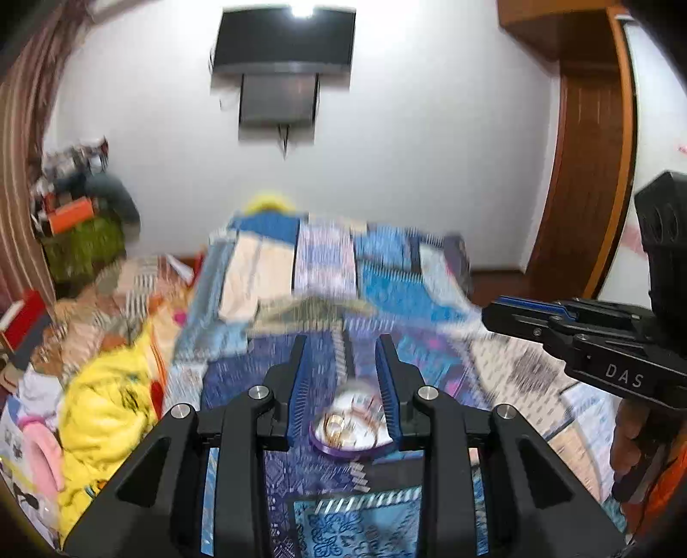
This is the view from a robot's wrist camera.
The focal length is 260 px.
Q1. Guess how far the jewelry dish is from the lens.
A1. 25.1 centimeters, roughly.

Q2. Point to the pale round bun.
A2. I don't see the pale round bun anywhere in the frame.

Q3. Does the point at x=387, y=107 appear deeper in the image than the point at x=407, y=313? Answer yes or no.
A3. yes

